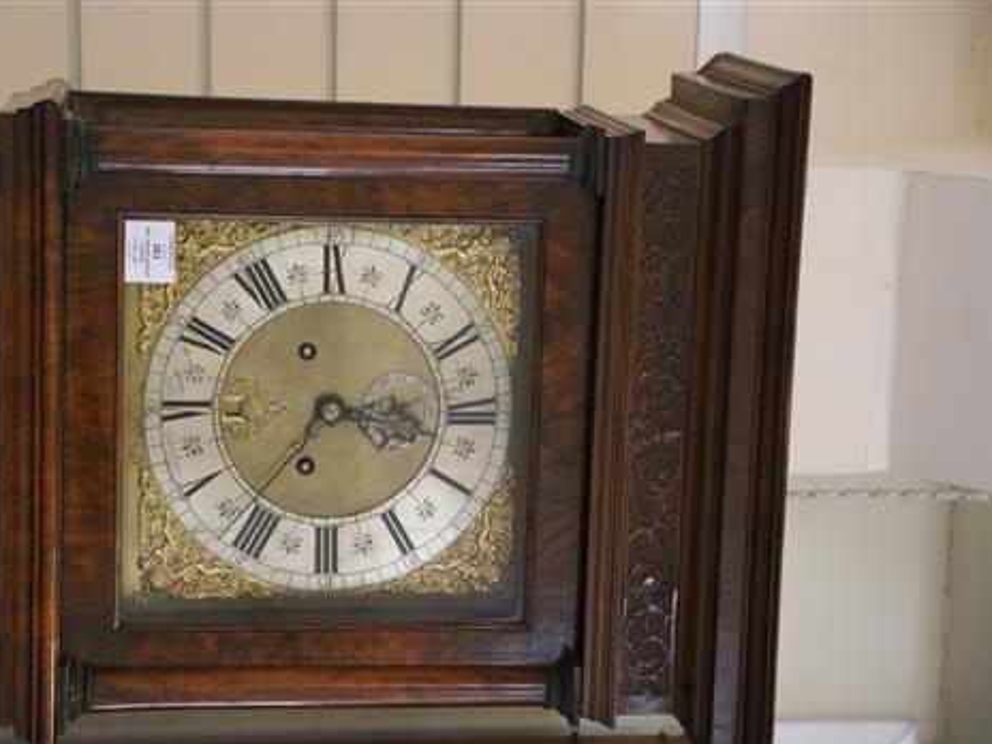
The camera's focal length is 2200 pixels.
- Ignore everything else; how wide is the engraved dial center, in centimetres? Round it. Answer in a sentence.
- To fit around the engraved dial center, the fingers should spread 16 centimeters.
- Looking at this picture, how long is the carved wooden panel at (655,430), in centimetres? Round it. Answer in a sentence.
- Taking its longest dimension, the carved wooden panel at (655,430) measures about 40 centimeters.
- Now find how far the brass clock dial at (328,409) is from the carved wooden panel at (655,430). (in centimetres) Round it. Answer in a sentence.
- Between the carved wooden panel at (655,430) and the brass clock dial at (328,409), the distance is 24 centimeters.
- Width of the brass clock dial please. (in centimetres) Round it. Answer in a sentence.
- The true width of the brass clock dial is 27 centimeters.
